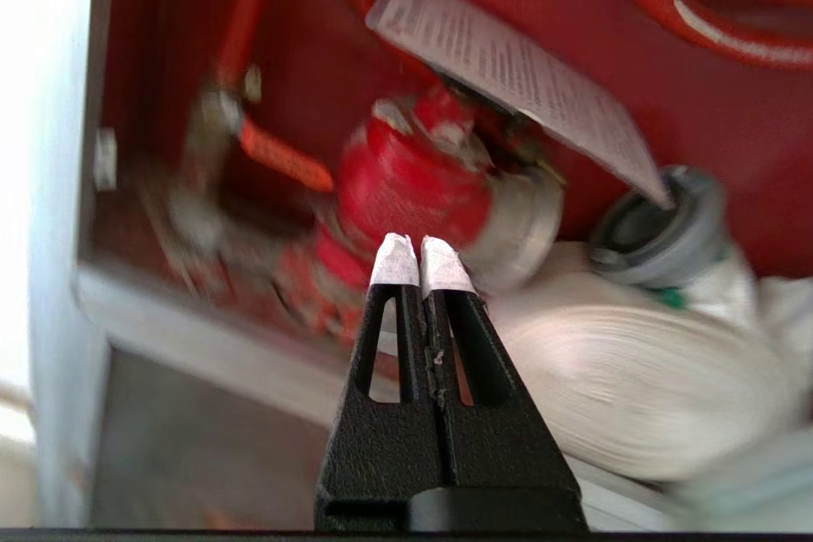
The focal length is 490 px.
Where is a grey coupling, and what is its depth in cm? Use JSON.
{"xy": [659, 226], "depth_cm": 37.1}
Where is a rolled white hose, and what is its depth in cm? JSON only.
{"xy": [645, 376], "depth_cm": 42.2}
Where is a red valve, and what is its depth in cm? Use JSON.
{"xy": [418, 181], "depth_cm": 33.5}
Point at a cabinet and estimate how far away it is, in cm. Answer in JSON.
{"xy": [60, 226], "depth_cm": 34.9}
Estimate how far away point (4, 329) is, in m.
0.845
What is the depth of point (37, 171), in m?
0.314
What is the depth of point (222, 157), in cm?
39.2
